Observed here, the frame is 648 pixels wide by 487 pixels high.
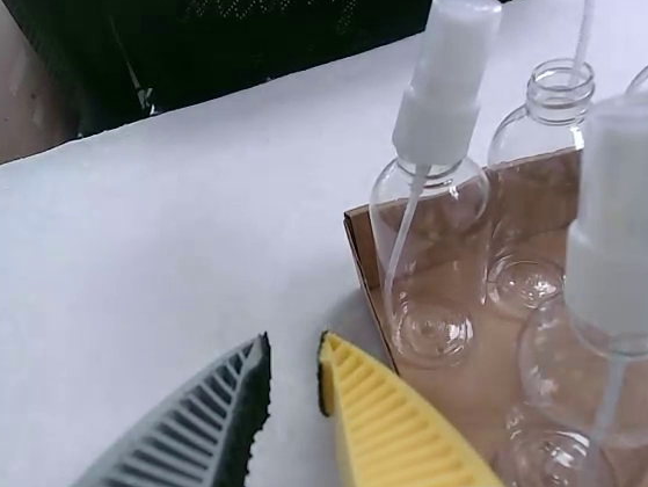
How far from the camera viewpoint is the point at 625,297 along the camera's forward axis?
9.3 cm

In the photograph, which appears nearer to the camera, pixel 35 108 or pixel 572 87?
pixel 572 87

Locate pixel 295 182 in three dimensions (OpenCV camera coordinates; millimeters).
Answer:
(-18, -38, 327)

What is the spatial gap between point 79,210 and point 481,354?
0.271 metres

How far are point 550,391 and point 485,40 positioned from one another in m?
0.086

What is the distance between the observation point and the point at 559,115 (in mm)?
164

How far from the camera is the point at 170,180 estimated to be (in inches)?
13.84

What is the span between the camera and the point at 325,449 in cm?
21.1

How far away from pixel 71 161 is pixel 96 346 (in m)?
0.180

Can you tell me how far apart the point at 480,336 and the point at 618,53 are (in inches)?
9.26

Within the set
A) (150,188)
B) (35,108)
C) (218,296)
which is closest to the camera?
(218,296)

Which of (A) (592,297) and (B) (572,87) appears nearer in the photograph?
(A) (592,297)

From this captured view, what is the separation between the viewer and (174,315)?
27.3 centimetres

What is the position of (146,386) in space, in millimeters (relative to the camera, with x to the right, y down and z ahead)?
(-85, 69, 247)

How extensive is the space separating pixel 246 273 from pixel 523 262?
0.140 m

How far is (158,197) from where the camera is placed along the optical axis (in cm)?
34.2

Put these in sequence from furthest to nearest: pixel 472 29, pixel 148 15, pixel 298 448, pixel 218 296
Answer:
pixel 148 15 > pixel 218 296 > pixel 298 448 > pixel 472 29

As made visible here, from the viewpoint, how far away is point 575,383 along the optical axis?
0.383 feet

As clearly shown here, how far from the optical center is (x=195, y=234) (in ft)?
1.023

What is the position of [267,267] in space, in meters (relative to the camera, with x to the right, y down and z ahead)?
(-0.031, 0.013, 0.284)

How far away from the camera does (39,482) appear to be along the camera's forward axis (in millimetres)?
224

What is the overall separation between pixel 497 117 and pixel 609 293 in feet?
0.846

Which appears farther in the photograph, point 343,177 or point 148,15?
point 148,15
